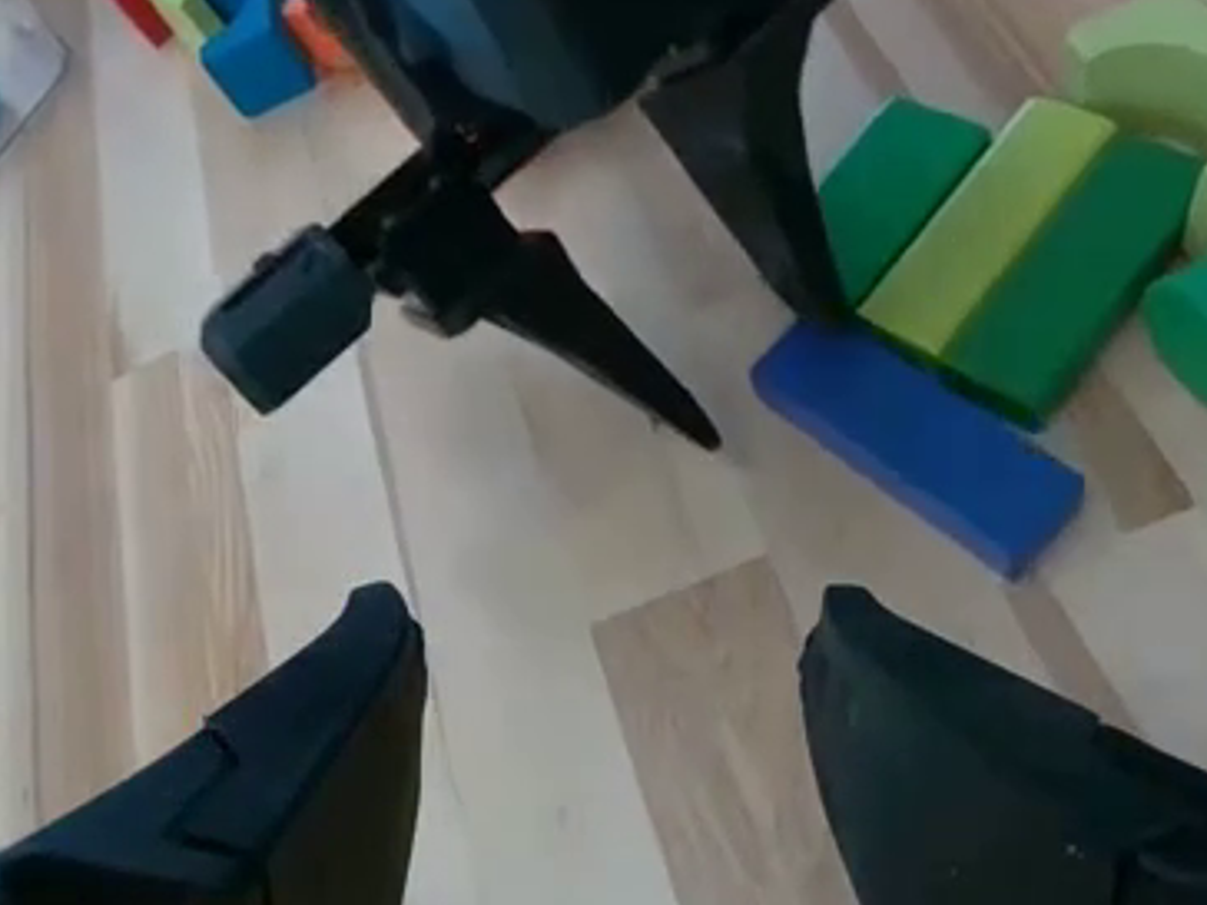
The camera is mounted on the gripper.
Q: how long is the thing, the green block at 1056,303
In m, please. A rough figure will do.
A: Maybe 0.08m.
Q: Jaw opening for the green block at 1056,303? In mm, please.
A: 26mm wide.
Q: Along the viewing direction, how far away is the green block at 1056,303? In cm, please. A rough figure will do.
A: Looks like 24cm.
